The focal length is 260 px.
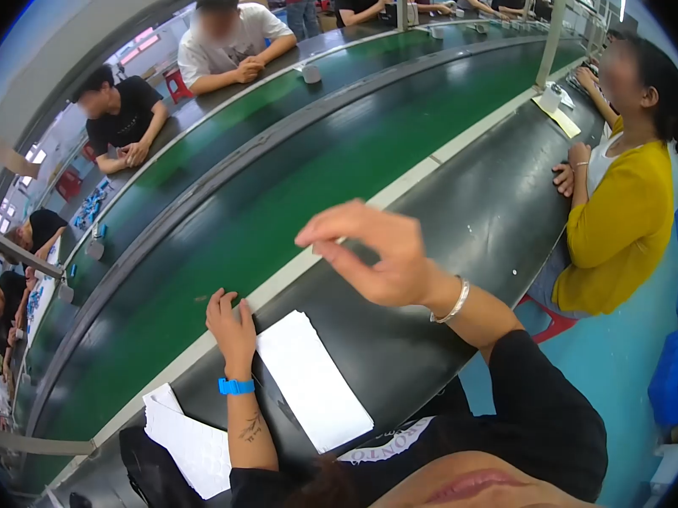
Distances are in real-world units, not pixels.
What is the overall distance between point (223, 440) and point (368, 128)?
2.390 feet

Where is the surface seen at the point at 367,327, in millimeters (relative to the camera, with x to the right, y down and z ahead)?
(45, 115, 394)

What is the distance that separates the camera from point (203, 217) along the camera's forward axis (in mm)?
559

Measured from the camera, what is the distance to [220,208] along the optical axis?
1.836 ft

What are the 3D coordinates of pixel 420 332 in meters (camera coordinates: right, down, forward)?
(0.129, 0.123, 0.384)

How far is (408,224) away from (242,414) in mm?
362

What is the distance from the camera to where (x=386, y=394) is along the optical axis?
0.361 meters

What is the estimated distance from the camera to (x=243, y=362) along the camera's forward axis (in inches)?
14.14

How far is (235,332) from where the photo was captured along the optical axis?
1.228 ft

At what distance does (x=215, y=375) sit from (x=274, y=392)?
0.112 meters

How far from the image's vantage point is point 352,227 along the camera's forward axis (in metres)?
0.162

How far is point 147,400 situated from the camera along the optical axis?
0.374 metres

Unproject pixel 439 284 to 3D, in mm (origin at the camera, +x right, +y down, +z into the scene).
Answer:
(95, 28, 232)

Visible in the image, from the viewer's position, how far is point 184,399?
37.6cm

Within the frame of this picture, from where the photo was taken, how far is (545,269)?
1.786 feet

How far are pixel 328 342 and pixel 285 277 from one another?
5.28 inches

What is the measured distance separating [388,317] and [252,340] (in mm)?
221
